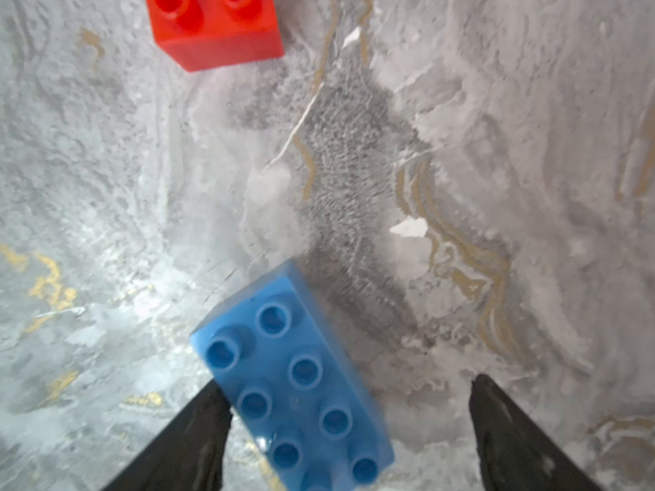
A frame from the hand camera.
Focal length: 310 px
on the wrist cam picture how far up or down is the joined blue brick seen at 265,342 from where the fingers aim
Use a full sentence.
Answer:
In gripper coordinates, the vertical delta from the gripper's pointing axis to the joined blue brick seen at 265,342 is 2.8 cm up.
For alignment with the joined blue brick seen at 265,342, what lateral step should the arm take? Use a full sentence.
Answer:
I need to move sideways to line up with the joined blue brick seen at 265,342, and the move is 2.2 cm to the left.
distance from camera to the joined blue brick seen at 265,342? Use a full sentence.
Answer:
The joined blue brick seen at 265,342 appears at a camera distance of 7.7 cm.
